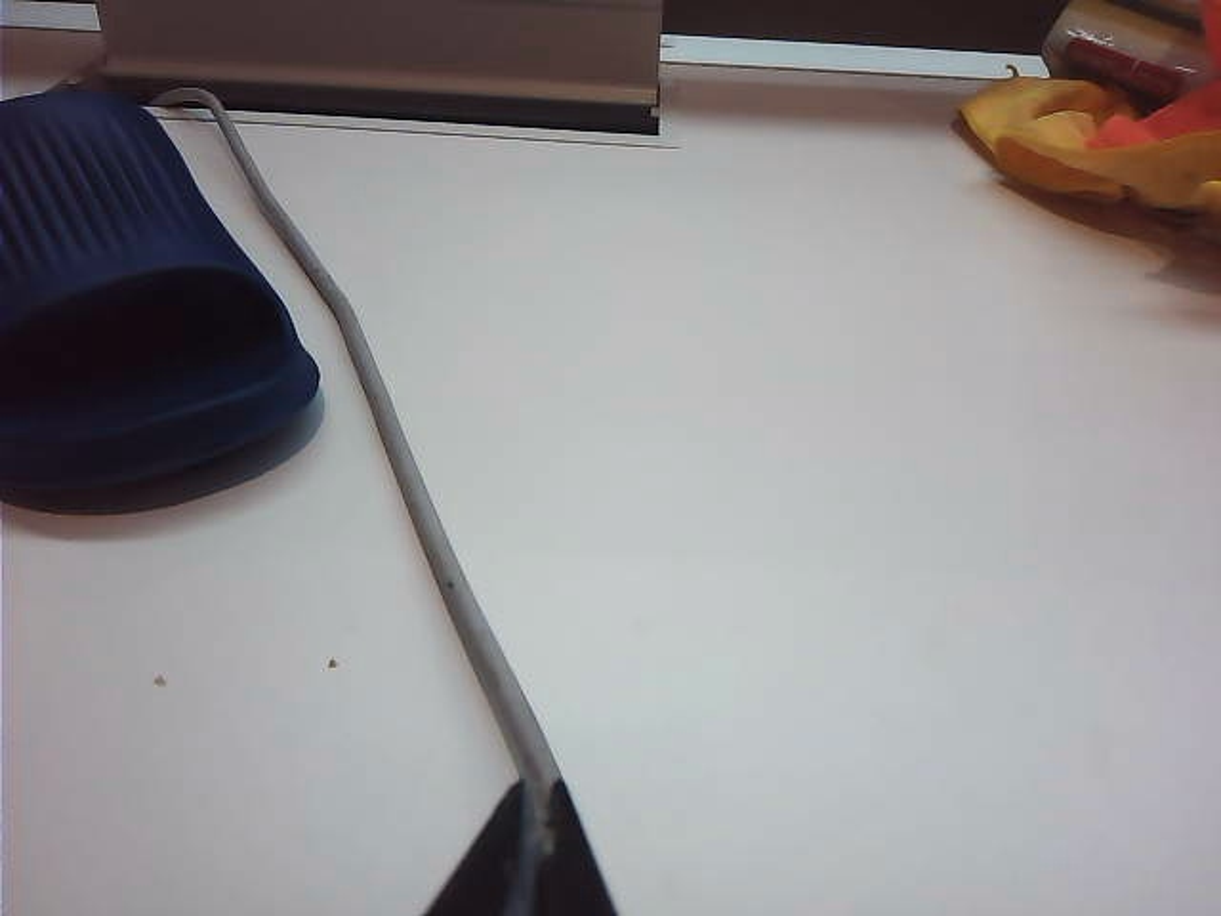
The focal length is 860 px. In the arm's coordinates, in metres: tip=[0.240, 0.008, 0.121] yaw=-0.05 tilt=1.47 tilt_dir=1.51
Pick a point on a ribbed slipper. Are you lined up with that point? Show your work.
Ribbed slipper: pixel (134, 325)
Spot straight below the gripper: below the image
Error right in the image ≈ -0.156 m
Error up in the image ≈ 0.202 m
Image right, in the arm's axes = (cos(yaw), sin(yaw)) = (cos(-0.05), sin(-0.05)) = (0.999, -0.050)
Image up, in the arm's axes = (-sin(yaw), cos(yaw)) = (0.050, 0.999)
Move = error right × image right + error up × image up = -0.156 × (0.999, -0.050) + 0.202 × (0.050, 0.999) = (-0.146, 0.210) m
Goal = tip + move = (0.240, 0.008) + (-0.146, 0.210) = (0.094, 0.218) m
Length of the move = √((-0.146)² + 0.210²) = 0.256 m
Lined up (within 0.02 m)? 0.256 ≥ 0.02, so no
